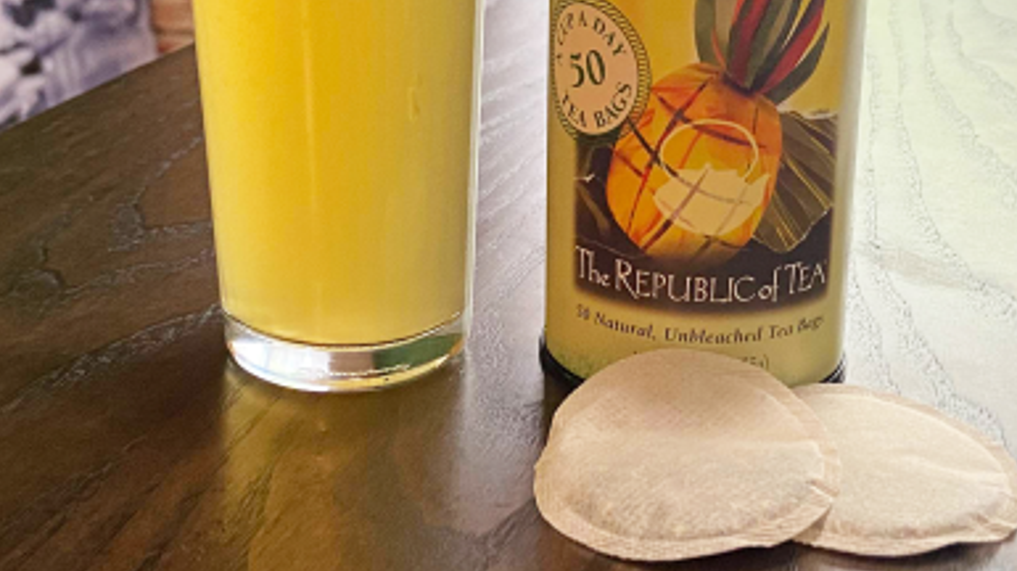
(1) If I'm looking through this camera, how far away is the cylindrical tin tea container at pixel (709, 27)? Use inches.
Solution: ~18.2 inches
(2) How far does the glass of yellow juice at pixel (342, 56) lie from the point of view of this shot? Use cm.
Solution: ~49.5 centimeters
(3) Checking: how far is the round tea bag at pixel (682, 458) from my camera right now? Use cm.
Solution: ~45.4 centimeters
